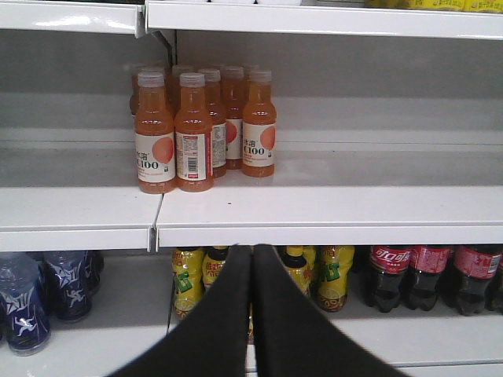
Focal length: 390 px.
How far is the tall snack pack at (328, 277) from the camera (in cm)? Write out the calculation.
Real size ≈ 5.6 cm
Endpoints: (319, 277), (346, 279)
Size in pixels = √((346 − 319)² + (279 − 277)²) = 27 px
Distance from the camera = focal length × real size ÷ size in pixels = 390 × 5.6 ÷ 27 = 80.9 cm
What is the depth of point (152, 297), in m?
0.862
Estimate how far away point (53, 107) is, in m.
0.824
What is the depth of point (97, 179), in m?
0.710
